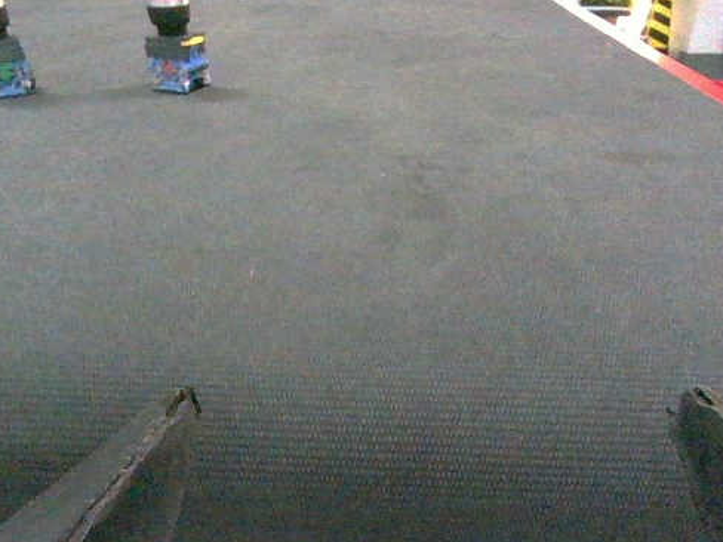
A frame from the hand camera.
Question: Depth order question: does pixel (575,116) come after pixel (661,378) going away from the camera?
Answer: yep

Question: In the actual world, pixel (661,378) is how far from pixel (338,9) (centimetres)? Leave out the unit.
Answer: 78.6

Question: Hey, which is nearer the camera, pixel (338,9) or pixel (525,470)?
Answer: pixel (525,470)

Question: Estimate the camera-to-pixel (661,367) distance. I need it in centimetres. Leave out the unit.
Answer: 19.7

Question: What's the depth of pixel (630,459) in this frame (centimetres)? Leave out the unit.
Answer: 18.3

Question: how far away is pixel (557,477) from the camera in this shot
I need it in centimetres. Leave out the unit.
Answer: 18.2

